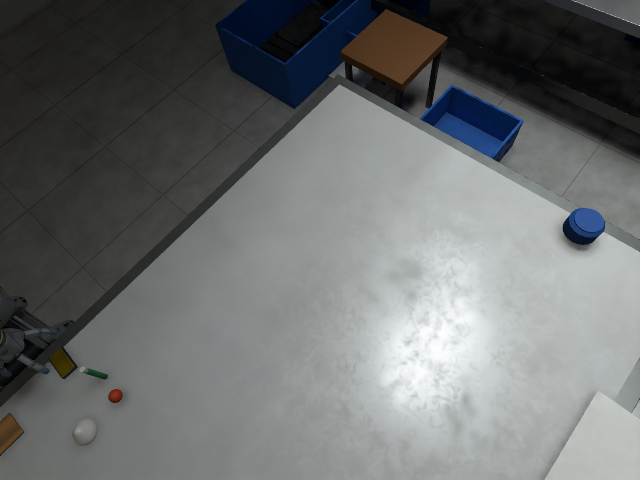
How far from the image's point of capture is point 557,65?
279.1cm

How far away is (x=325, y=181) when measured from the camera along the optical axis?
154.3 cm

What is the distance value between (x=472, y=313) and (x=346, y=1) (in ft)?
8.16

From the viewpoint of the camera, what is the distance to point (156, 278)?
1.44 meters

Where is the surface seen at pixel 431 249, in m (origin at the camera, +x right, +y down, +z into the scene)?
(0.350, 0.030, 1.391)

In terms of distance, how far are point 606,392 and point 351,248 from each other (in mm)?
793

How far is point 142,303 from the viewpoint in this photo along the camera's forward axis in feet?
4.62

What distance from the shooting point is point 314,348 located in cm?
129.0

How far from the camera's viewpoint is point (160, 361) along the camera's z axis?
1.32 metres

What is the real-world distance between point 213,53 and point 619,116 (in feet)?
8.37

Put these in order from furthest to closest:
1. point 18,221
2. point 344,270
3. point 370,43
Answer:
point 18,221
point 370,43
point 344,270

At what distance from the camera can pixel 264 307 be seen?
1.36 meters

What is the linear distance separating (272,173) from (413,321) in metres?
0.71

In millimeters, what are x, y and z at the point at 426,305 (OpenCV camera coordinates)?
(316, 194, 1314)

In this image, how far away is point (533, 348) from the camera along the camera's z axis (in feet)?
4.04

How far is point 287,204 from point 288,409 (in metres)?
0.66

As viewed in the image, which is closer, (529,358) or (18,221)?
(529,358)

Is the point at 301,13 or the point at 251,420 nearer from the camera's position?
the point at 251,420

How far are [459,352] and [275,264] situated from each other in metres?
0.61

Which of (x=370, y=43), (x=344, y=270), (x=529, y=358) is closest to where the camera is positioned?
(x=529, y=358)

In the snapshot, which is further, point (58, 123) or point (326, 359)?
point (58, 123)

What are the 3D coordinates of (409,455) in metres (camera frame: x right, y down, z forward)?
(0.231, 0.556, 1.144)

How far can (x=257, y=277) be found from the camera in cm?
140.8
